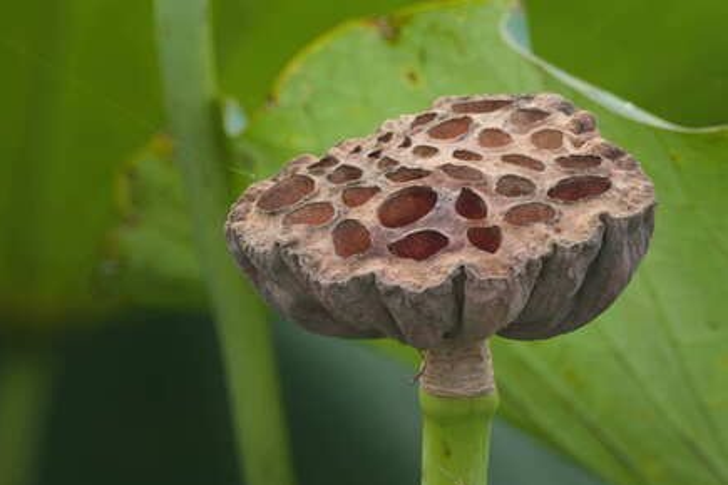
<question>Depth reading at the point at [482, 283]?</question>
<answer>approximately 17.9 in</answer>
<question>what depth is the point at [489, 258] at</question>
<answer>approximately 18.2 in</answer>
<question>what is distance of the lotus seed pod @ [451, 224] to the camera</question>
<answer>approximately 18.7 in</answer>
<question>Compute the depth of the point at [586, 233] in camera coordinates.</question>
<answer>approximately 18.3 in</answer>
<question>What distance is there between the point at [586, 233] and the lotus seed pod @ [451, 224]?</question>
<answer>approximately 1.2 in</answer>
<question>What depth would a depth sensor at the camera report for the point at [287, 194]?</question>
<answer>approximately 19.9 in</answer>
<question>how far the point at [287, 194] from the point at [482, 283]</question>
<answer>approximately 2.7 in</answer>
